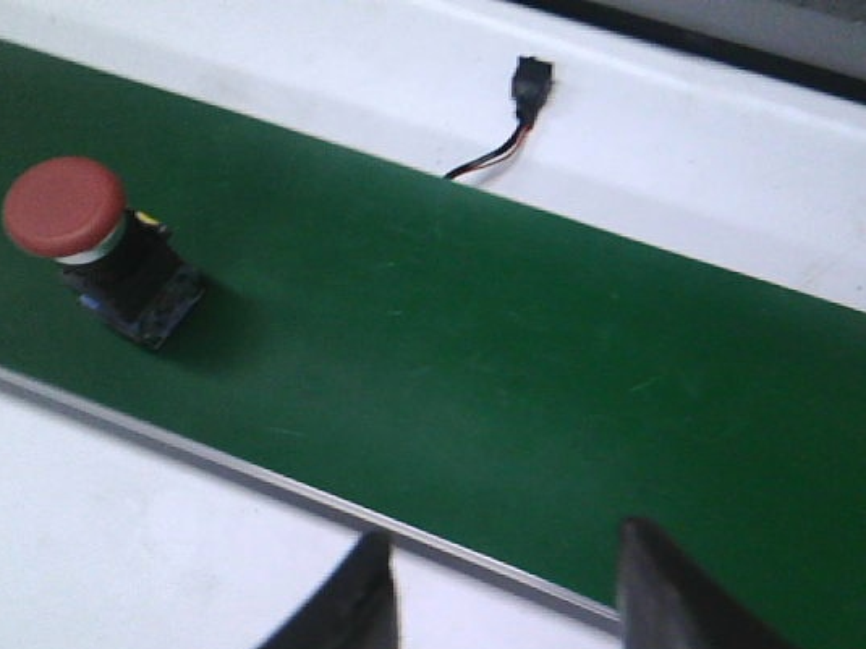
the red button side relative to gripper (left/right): Left
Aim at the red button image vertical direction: Up
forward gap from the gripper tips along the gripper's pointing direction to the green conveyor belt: 19.5 cm
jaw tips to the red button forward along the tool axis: 14.8 cm
